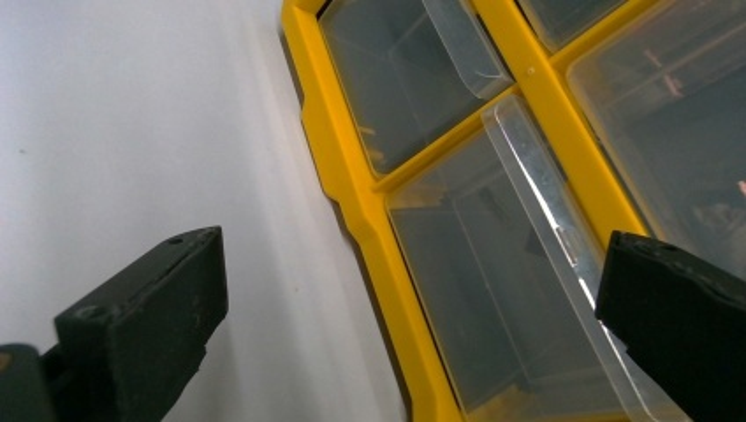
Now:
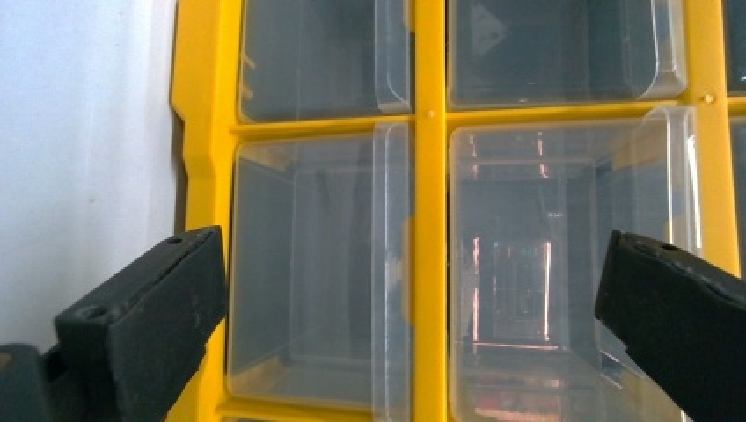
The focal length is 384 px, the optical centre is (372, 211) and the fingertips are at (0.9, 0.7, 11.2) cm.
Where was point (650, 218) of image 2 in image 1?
out of view
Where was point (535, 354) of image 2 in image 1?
out of view
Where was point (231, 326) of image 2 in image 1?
[447, 366]
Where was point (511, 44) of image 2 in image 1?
out of view
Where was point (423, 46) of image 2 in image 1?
[491, 17]
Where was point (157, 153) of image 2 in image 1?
[330, 236]
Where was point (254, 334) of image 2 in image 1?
[476, 368]
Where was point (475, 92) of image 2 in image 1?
[569, 18]
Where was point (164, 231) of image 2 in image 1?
[360, 296]
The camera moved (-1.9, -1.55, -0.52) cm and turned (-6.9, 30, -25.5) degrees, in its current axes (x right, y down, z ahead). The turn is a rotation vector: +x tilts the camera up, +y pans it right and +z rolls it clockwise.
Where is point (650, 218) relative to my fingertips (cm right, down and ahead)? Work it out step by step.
Match in image 1: out of view, so can't triangulate
Depth by eye ≈ 13.9 cm
Right of the camera = (x - centre x) * depth / focal length = (650 - 372) * 13.9 / 384 = 10.1 cm
Down from the camera = (y - centre y) * depth / focal length = (218 - 211) * 13.9 / 384 = 0.3 cm
From the fingertips = (right, down, depth) - fingertips = (10.1, 0.3, 13.9) - (0.9, 0.7, 11.2) = (9.2, -0.4, 2.7) cm
Is that point where the fingertips would close? no
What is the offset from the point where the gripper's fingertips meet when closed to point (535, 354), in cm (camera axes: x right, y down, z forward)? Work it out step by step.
Match in image 1: out of view, so can't triangulate
Depth by eye ≈ 14.8 cm
Right of the camera = (x - centre x) * depth / focal length = (535 - 372) * 14.8 / 384 = 6.3 cm
Down from the camera = (y - centre y) * depth / focal length = (354 - 211) * 14.8 / 384 = 5.5 cm
From the fingertips = (right, down, depth) - fingertips = (6.3, 5.5, 14.8) - (0.9, 0.7, 11.2) = (5.4, 4.8, 3.6) cm
Is that point where the fingertips would close? no
